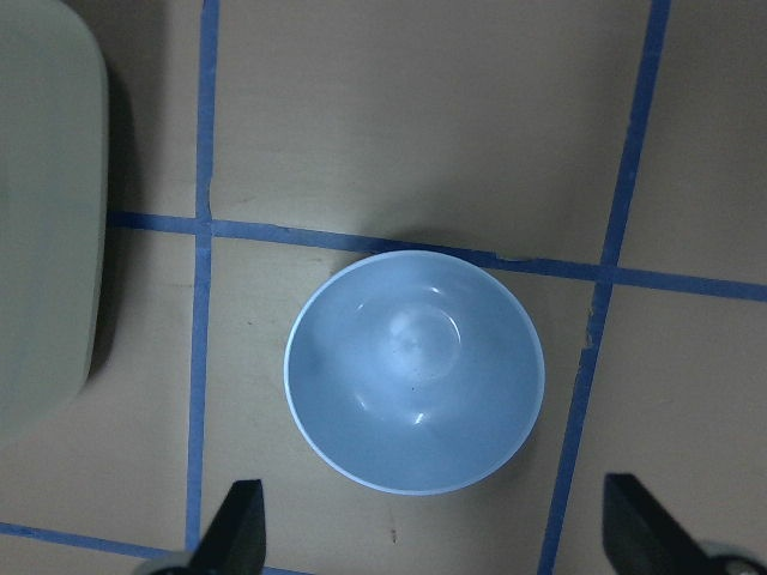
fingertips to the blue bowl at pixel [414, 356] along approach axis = 178 millimeters
